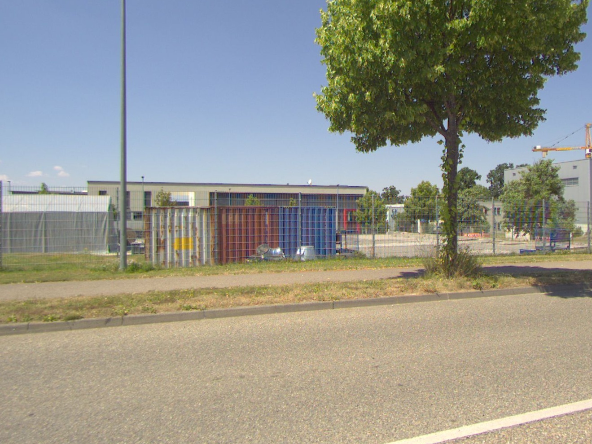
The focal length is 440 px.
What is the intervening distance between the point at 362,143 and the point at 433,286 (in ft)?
10.2

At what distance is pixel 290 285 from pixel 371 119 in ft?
11.1

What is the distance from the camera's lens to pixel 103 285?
8.70 meters

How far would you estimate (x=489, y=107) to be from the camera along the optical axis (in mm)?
8969

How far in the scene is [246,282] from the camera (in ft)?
27.5

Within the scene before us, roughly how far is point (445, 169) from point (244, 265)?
18.4ft

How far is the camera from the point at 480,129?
31.5 feet

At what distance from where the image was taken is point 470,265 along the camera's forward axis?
27.2 ft

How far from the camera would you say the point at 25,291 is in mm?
8147

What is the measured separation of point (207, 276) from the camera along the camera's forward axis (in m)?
9.93

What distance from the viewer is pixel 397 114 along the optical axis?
28.4 feet

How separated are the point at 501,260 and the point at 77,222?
3057cm

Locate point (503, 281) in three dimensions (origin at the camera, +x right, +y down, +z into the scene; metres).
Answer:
(3.87, 1.07, 7.92)

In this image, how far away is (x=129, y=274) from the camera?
10.2 metres

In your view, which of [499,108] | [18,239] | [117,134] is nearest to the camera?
[499,108]

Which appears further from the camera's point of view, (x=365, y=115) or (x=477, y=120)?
(x=477, y=120)

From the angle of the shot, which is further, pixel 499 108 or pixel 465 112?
pixel 499 108

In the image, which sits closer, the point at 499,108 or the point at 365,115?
the point at 365,115

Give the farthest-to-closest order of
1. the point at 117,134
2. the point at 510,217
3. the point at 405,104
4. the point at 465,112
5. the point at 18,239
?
1. the point at 510,217
2. the point at 18,239
3. the point at 117,134
4. the point at 465,112
5. the point at 405,104

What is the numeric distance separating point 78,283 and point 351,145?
5807 millimetres

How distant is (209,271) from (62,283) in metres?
2.90

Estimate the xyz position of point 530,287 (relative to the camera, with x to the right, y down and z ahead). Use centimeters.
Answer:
(441, 119, 795)

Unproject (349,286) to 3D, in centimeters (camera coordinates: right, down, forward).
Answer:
(93, 105, 749)
